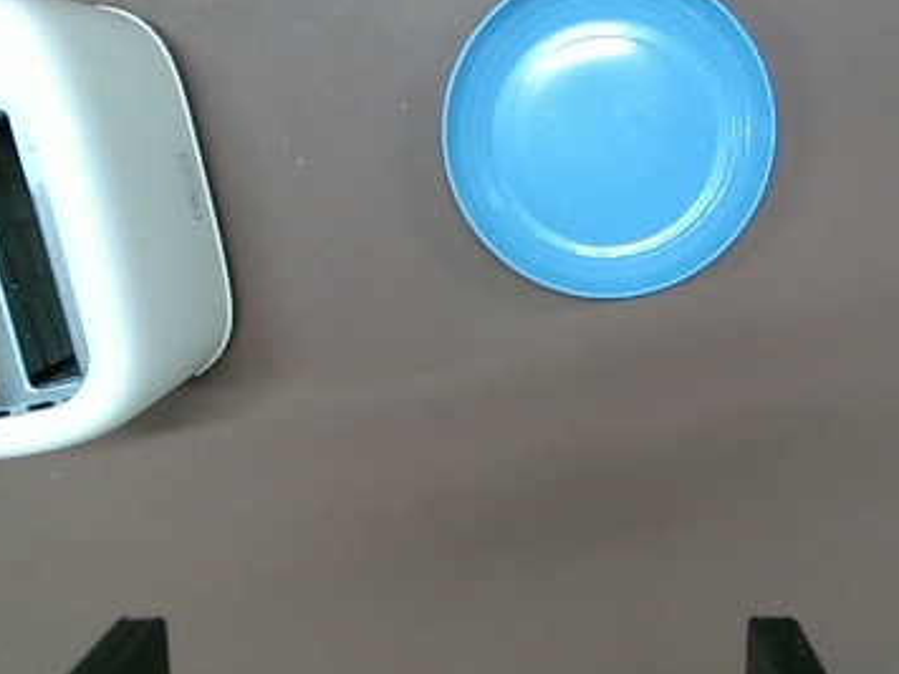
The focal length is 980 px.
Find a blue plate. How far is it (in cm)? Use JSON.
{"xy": [607, 112], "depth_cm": 59.9}
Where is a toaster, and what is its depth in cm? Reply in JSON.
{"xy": [41, 104], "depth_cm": 44.5}
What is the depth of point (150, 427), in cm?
63.4
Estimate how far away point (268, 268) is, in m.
0.619
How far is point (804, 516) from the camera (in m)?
0.645
